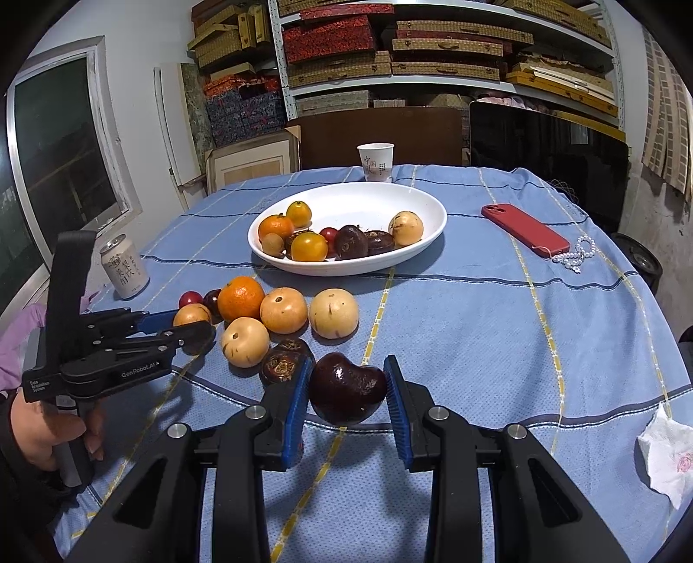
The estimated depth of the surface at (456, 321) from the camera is 22 centimeters.
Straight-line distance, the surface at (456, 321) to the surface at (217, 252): 35 centimeters.
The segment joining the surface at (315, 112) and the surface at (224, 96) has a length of 66 centimeters.
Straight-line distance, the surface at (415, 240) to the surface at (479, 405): 19 centimeters.
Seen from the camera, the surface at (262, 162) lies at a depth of 128 centimeters.
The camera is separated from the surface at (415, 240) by 28 centimeters.
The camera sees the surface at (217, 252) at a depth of 37 centimeters.
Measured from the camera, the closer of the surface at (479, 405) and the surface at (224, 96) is the surface at (479, 405).
